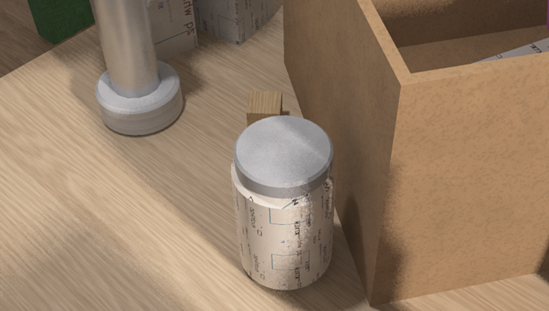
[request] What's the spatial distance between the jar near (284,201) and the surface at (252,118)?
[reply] 19.1 cm.
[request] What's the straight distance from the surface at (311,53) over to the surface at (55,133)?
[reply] 26.2 cm.
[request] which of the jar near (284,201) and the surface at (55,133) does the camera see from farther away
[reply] The surface at (55,133).
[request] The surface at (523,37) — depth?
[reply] 74.2 cm.
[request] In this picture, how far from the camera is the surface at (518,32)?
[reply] 74.9 cm.
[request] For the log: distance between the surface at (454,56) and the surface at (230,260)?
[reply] 33.6 cm.
